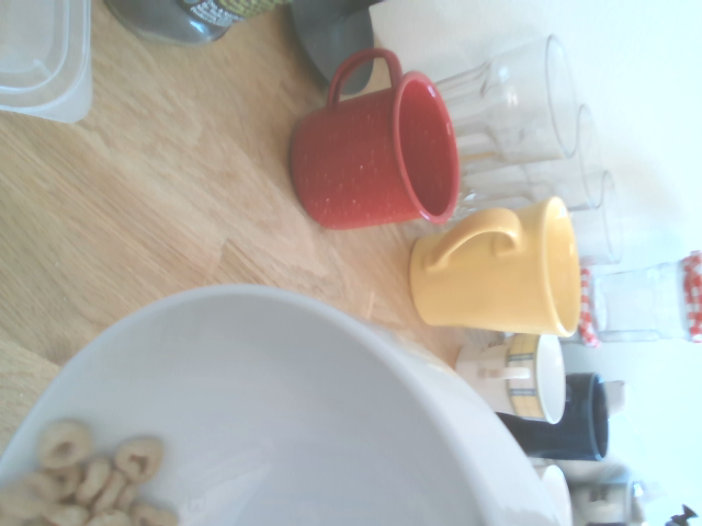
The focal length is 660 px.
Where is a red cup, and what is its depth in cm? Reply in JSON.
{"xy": [374, 158], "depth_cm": 35.9}
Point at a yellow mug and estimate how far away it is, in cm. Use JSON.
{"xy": [502, 271], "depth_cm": 46.7}
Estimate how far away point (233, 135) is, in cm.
36.1
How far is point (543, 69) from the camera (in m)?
0.47
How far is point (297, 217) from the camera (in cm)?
40.6
